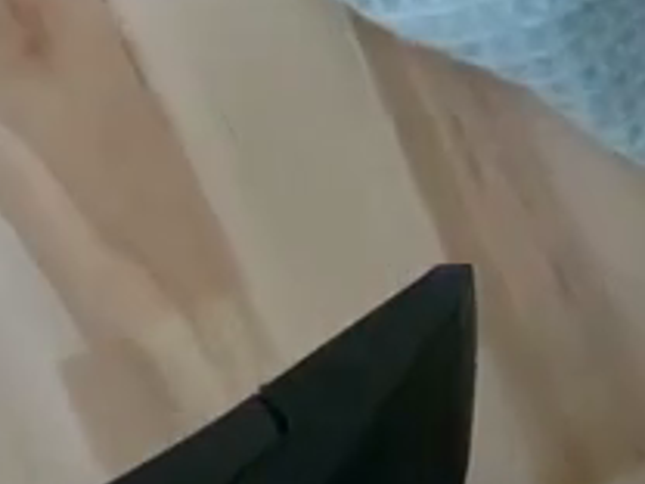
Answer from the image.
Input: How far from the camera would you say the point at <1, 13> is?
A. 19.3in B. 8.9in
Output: B
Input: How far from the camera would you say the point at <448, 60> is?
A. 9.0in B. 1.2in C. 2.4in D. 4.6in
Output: A
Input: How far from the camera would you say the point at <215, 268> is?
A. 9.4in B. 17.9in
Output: A
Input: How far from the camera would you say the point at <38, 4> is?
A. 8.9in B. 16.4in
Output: A
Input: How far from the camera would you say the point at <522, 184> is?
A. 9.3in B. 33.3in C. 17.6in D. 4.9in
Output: A
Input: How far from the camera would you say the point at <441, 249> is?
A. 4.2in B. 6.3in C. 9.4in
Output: C
